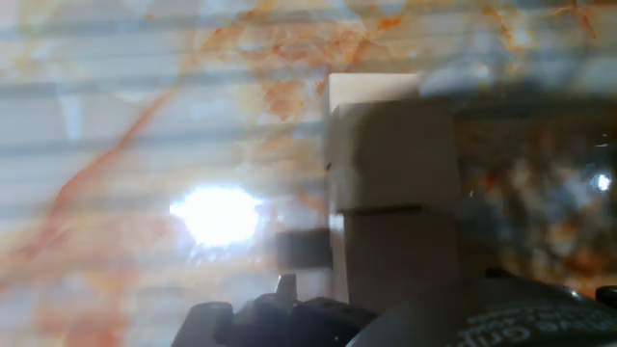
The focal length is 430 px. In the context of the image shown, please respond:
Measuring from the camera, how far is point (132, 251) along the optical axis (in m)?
0.330

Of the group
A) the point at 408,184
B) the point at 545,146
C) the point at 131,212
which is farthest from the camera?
the point at 545,146

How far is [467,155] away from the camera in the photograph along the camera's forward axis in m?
0.354

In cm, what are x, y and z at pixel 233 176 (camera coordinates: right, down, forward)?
(-6.3, 0.1, 33.8)

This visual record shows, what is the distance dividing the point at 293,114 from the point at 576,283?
269 mm

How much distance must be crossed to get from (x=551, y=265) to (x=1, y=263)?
0.426 meters

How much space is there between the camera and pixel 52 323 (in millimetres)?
323

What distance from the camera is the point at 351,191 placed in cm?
22.8

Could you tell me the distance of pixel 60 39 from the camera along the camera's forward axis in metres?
0.330

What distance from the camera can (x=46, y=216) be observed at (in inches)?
12.80

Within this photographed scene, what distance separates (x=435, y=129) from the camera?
0.232 metres

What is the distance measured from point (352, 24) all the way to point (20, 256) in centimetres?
30.8

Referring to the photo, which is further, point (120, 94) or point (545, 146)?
point (545, 146)

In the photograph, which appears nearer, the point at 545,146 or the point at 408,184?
the point at 408,184

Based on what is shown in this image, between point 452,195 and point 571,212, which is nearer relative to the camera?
point 452,195

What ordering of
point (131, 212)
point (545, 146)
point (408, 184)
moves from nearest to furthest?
point (408, 184) → point (131, 212) → point (545, 146)

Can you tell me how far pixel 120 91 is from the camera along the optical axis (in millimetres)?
333

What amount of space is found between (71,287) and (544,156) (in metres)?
0.384

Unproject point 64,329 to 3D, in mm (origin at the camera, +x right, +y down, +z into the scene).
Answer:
(-186, 114, 324)

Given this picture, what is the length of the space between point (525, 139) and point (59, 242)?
14.69 inches

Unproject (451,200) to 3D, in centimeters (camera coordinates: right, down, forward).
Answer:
(7.3, 1.4, 23.3)

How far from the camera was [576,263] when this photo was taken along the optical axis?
35.9 centimetres

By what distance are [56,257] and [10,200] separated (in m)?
0.055
